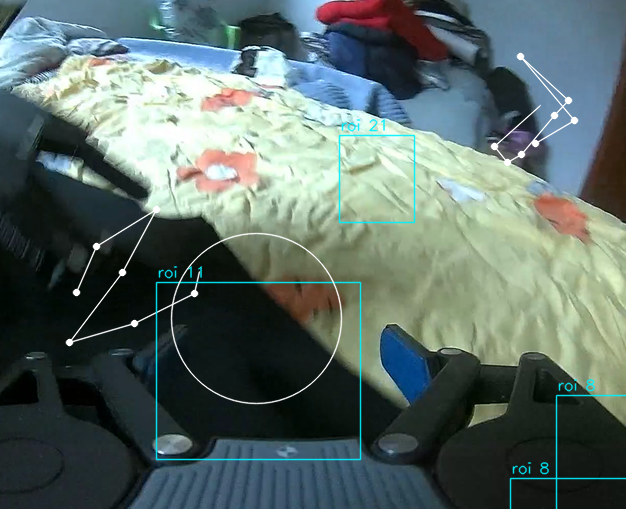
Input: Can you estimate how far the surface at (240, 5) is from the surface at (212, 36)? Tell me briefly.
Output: Somewhere around 0.66 metres.
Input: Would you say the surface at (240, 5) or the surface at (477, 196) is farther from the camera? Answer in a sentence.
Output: The surface at (240, 5) is deeper.
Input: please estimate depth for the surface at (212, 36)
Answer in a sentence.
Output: That's 2.11 metres.
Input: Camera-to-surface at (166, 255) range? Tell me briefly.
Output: Somewhere near 0.25 metres.
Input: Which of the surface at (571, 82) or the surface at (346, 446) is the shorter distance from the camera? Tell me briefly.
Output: Going with the surface at (346, 446).
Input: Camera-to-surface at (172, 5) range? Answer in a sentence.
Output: That's 1.90 metres.
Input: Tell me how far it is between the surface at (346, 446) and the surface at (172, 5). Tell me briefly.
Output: Best guess: 2.55 metres.
